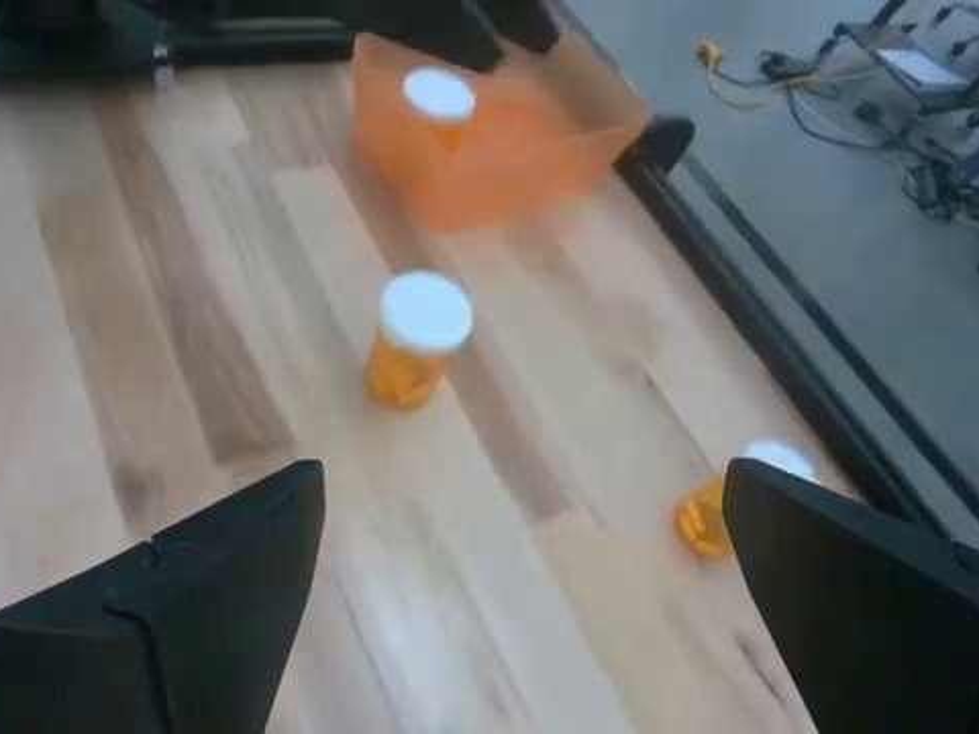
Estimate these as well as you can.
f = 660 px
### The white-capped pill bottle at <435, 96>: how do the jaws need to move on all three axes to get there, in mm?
left: 29, up: 72 and forward: 339

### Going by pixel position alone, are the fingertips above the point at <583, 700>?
yes

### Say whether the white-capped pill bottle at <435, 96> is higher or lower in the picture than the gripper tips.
higher

